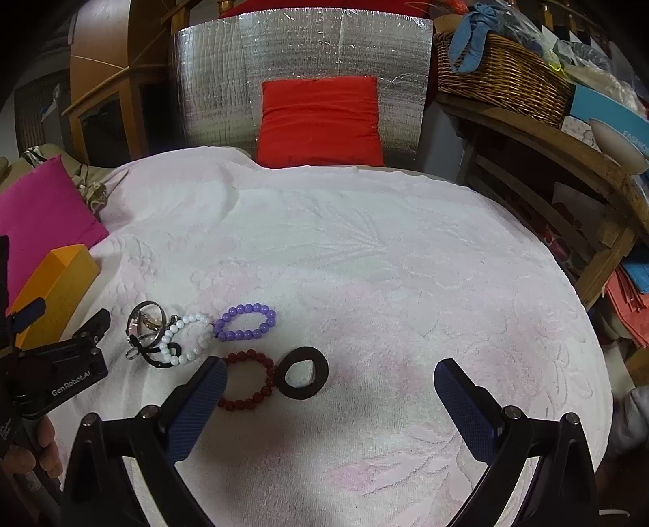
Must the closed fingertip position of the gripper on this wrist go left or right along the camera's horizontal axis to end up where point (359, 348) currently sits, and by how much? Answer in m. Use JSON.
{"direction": "right", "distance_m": 0.028}

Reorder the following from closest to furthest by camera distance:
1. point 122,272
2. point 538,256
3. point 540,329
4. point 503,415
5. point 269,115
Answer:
point 503,415 < point 540,329 < point 122,272 < point 538,256 < point 269,115

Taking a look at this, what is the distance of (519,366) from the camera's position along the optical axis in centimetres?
20.7

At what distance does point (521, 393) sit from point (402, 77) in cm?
99.6

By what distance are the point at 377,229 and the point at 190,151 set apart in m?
0.58

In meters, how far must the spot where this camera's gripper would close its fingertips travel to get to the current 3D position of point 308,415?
0.09

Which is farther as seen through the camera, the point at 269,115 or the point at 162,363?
the point at 269,115

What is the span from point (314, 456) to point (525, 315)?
30.7cm

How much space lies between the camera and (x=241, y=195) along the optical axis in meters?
0.46

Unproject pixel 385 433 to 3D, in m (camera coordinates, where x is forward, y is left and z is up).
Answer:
(0.172, -0.046, -0.119)

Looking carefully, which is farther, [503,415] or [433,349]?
[433,349]

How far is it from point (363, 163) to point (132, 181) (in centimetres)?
68.6

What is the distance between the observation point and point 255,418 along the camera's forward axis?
0.585 ft

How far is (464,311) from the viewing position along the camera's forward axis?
0.26 meters

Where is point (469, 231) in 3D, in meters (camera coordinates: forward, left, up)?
(0.386, -0.252, 0.096)

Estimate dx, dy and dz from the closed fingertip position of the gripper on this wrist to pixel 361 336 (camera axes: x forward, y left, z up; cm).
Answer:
(10.8, -3.1, -1.3)

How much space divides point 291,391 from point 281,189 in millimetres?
405

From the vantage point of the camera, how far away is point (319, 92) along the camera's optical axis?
65.9 cm

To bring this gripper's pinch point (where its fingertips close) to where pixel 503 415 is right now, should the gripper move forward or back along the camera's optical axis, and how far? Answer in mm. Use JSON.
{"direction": "back", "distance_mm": 70}

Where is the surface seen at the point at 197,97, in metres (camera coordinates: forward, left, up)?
(0.680, 0.524, 0.756)

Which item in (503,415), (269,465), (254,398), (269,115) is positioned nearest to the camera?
(503,415)

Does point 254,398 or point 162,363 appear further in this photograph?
point 162,363

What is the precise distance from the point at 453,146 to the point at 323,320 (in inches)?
41.21

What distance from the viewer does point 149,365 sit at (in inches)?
8.07

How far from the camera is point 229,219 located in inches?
15.63

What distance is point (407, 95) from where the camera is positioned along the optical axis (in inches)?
27.53

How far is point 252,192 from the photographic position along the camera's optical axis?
1.543ft
